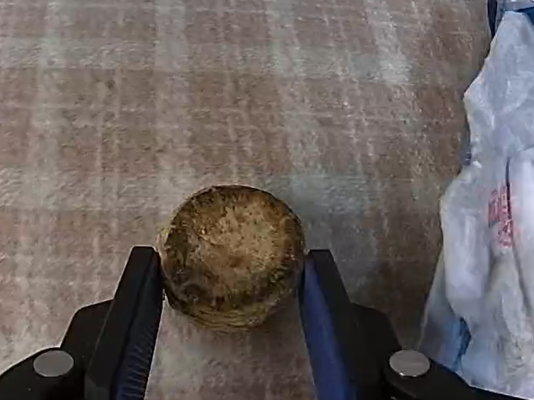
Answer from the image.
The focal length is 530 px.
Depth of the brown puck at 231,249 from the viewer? I'd say 0.115 meters.
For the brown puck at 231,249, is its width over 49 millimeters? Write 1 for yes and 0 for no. 0
